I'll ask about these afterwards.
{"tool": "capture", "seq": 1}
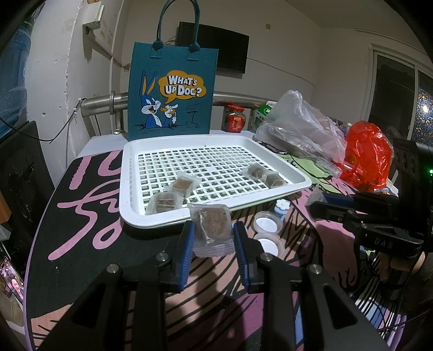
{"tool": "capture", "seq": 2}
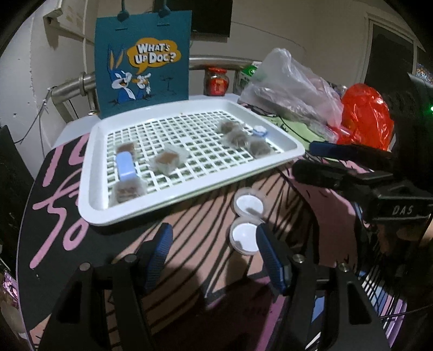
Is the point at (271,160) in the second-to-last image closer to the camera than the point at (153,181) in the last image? no
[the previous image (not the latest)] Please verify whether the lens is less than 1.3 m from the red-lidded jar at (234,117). yes
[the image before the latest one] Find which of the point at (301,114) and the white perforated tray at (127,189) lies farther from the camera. the point at (301,114)
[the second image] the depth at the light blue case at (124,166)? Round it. 0.17 m
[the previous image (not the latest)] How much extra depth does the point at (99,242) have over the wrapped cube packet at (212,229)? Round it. 0.04 m
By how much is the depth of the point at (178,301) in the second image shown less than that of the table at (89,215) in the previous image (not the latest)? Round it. 0.07 m
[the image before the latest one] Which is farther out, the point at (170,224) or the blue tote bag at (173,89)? the blue tote bag at (173,89)
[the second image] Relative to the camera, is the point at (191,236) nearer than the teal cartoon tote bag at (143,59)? yes
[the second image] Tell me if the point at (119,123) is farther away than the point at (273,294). yes
